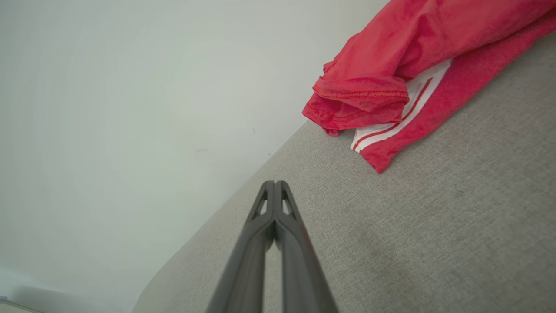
The estimated depth of the surface at (x=354, y=118) from the camera is 199mm.
The Euclidean distance from the surface at (x=369, y=64) to the surface at (x=358, y=267) measures 160mm.
In camera coordinates, the surface at (x=469, y=287) has a depth of 108mm.
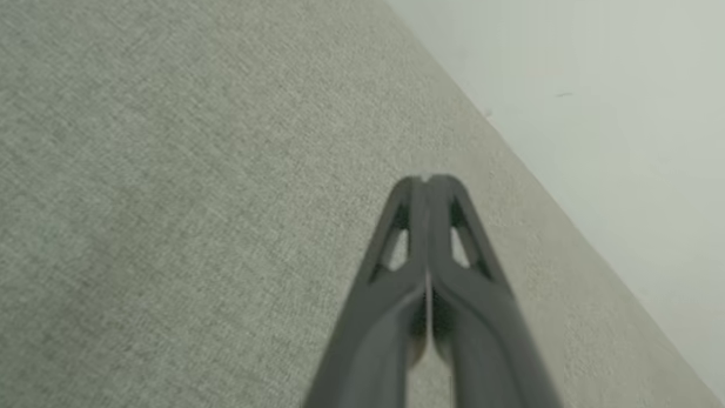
The estimated depth of the surface at (x=74, y=265) from the camera is 145mm.
The Euclidean distance from the surface at (x=276, y=309) to the surface at (x=5, y=180) measures 79mm.
In camera coordinates, the surface at (x=33, y=186) has a depth of 143mm.
